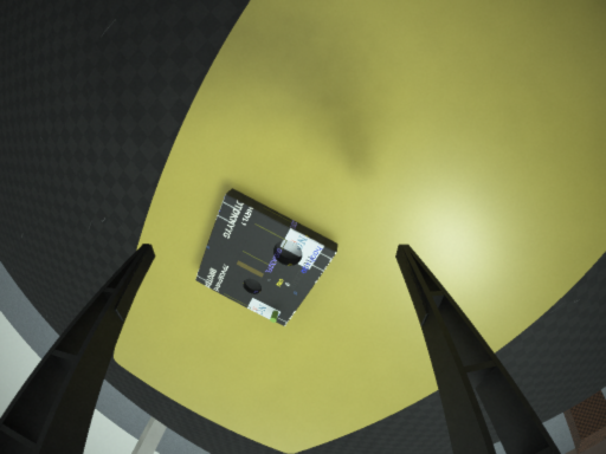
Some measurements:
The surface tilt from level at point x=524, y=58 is 0°.
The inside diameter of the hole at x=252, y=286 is 12 millimetres.
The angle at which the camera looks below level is 61°.
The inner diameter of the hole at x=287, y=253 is 16 millimetres.
